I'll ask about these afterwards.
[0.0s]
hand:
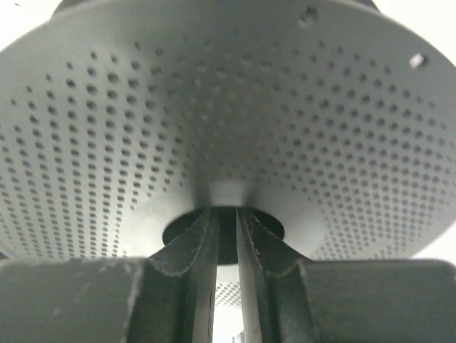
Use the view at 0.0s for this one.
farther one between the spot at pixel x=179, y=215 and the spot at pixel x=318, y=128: The spot at pixel x=179, y=215.
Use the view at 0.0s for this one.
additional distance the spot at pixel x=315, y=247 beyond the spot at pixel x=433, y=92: 5.6 centimetres.
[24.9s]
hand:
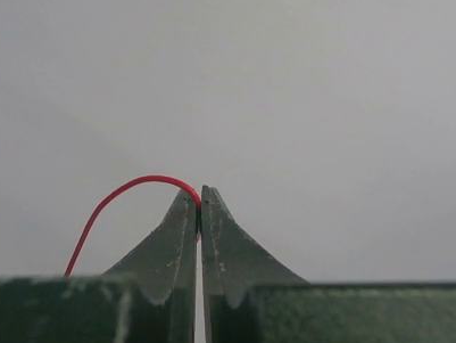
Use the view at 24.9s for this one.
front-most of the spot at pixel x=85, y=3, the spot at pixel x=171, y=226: The spot at pixel x=171, y=226.
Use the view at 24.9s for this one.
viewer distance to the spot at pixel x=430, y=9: 54.6 centimetres.
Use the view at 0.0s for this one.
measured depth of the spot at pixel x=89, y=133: 9.2 centimetres.
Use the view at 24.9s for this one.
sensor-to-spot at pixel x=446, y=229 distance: 56.7 centimetres.
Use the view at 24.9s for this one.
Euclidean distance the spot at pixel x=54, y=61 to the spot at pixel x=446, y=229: 55.6 centimetres.
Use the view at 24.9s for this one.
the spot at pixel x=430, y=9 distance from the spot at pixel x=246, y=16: 22.6 centimetres.
